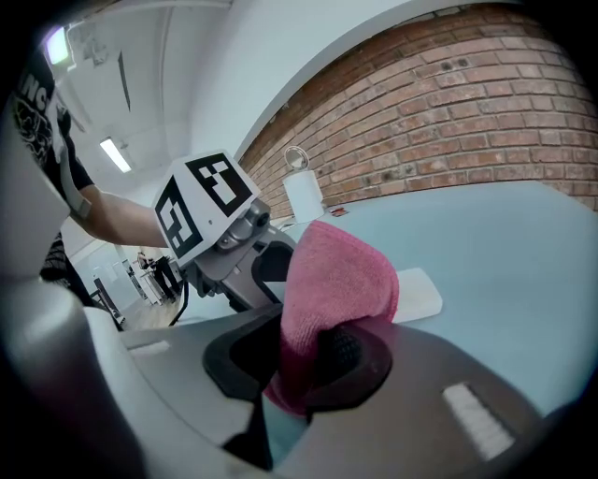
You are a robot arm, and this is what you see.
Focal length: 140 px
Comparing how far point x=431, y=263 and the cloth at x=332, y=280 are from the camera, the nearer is the cloth at x=332, y=280.
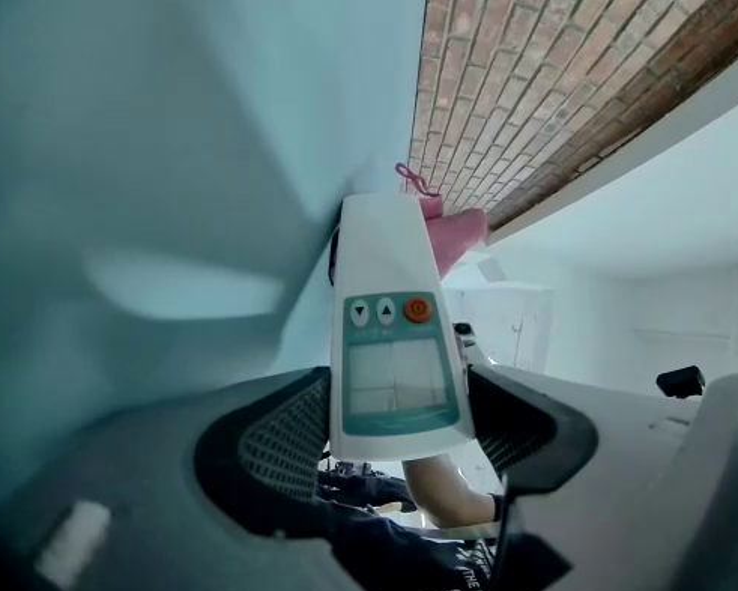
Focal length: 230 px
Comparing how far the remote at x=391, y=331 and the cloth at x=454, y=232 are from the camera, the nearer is the remote.
